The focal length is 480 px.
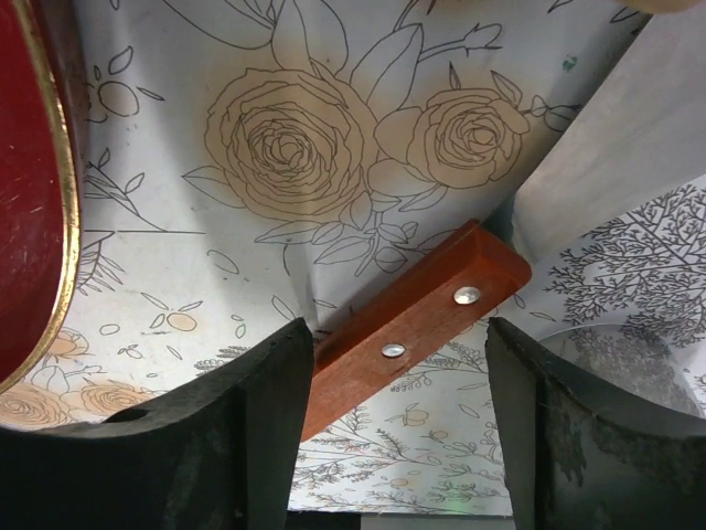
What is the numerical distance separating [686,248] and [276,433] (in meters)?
0.120

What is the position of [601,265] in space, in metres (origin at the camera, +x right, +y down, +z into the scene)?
(0.073, 0.000, 0.132)

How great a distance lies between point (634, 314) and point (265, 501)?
0.123 meters

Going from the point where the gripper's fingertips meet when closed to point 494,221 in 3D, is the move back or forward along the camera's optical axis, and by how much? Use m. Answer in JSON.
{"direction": "back", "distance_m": 0.024}

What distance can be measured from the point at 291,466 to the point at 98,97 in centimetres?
9.7

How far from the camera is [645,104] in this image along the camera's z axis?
0.323 feet

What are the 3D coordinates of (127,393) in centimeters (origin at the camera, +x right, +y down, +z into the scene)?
(-8.7, 5.0, 19.4)

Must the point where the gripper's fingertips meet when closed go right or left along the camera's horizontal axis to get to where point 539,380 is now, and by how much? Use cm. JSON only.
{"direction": "right", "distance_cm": 2.2}

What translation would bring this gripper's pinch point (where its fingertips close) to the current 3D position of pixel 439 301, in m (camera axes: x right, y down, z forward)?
(0.008, -0.010, -0.023)

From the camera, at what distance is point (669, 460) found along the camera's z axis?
0.044 m

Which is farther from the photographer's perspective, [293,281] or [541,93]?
[293,281]

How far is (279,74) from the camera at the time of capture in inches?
4.01

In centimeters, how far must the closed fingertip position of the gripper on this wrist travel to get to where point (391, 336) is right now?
1.4

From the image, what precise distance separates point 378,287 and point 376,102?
5.9 cm

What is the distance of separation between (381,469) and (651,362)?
14.0cm

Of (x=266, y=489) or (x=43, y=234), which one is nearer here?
(x=266, y=489)

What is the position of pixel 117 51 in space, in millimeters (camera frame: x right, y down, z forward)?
(-47, -43, 101)

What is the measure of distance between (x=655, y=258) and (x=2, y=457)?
146 mm

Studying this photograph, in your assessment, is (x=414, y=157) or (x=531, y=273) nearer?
(x=414, y=157)

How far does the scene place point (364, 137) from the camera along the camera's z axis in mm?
110

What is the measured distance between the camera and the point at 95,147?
11.8 cm

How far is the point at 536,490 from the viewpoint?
8.9 cm

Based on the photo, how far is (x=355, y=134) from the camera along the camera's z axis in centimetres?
11.0

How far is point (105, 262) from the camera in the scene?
0.144 m

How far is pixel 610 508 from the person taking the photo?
2.26 inches
